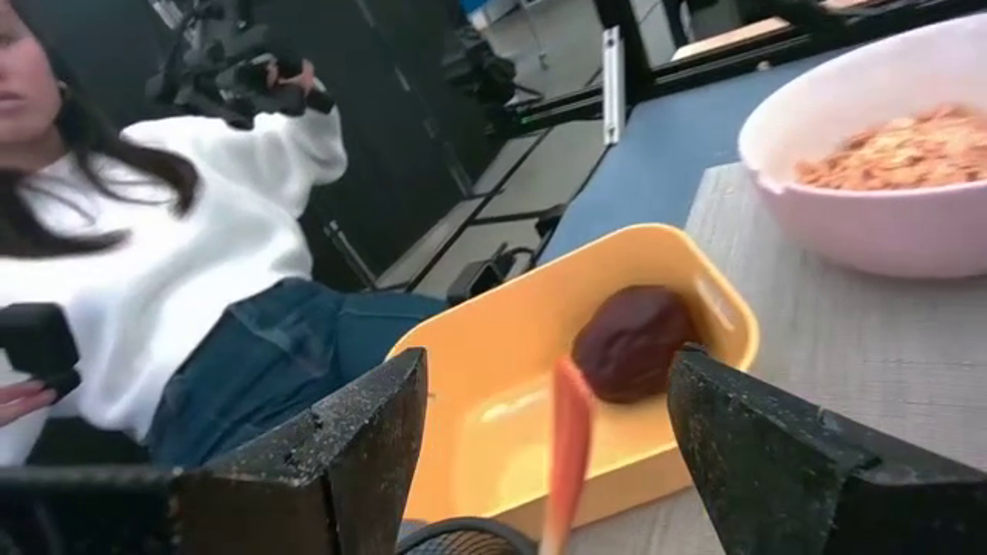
<question>State the lateral offset of the cereal with respect to the gripper tips.</question>
<answer>right 21.7 centimetres</answer>
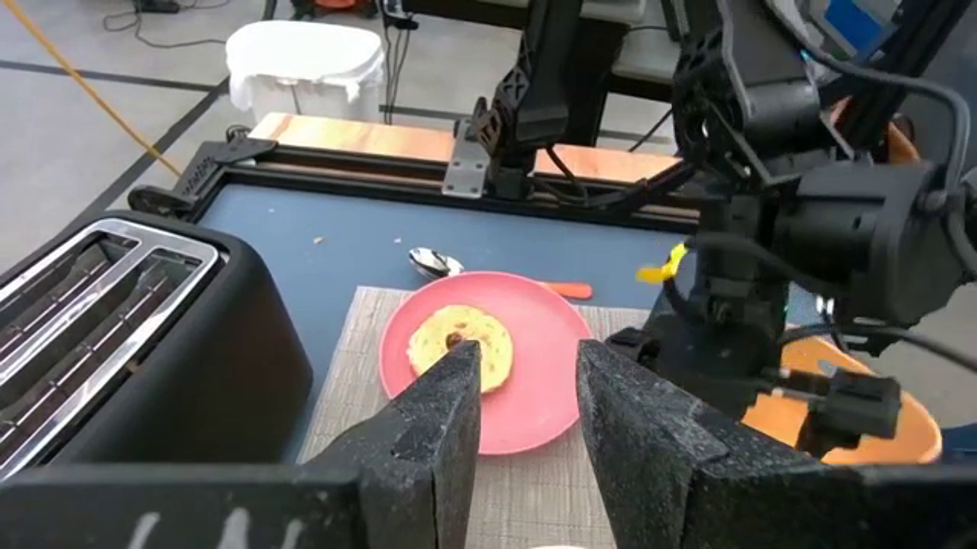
<question>State the lateral offset of the orange handle with respect to the gripper tips.</question>
<answer>right 8.0 centimetres</answer>
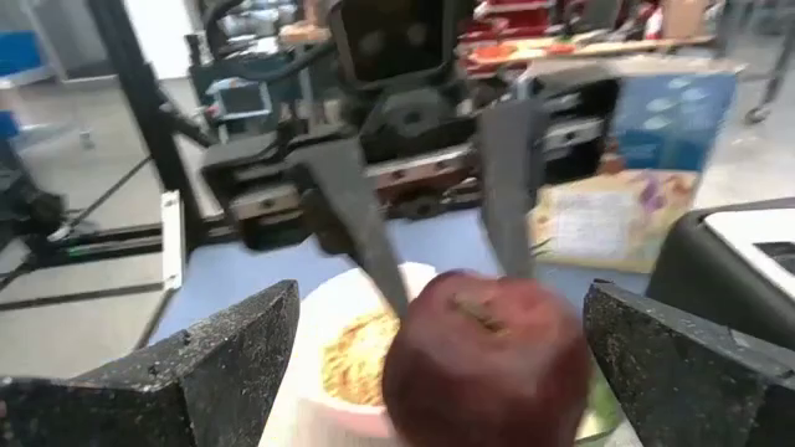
<question>State the lateral offset of the bowl @ (345, 297) with respect to the gripper tips.</question>
<answer>left 6.9 centimetres</answer>
